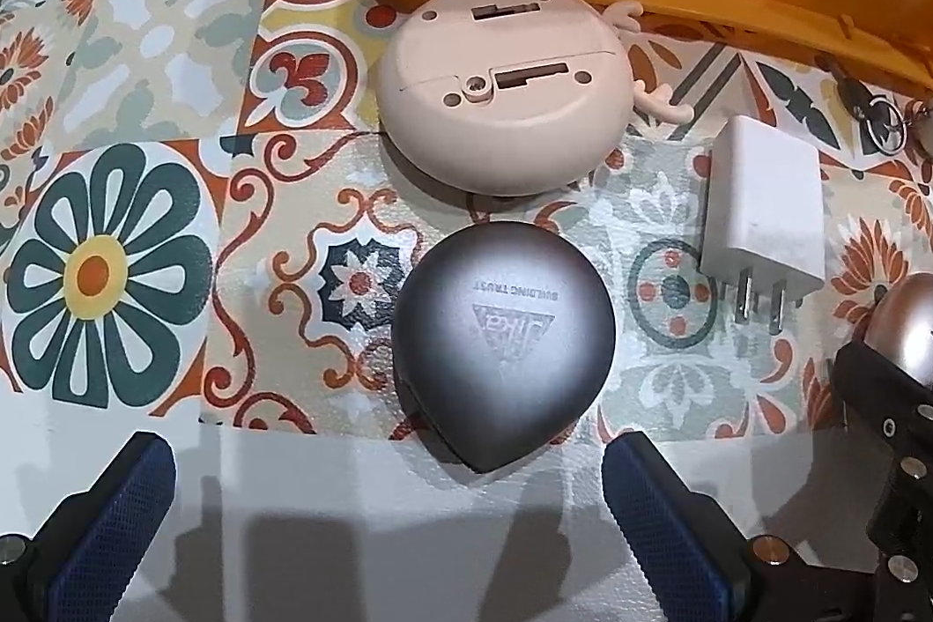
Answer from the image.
Input: What's the minimum gripper opening that fits around the dark grey egg-shaped case at <505, 321>? Report lengths in centimetres.
Output: 5.3
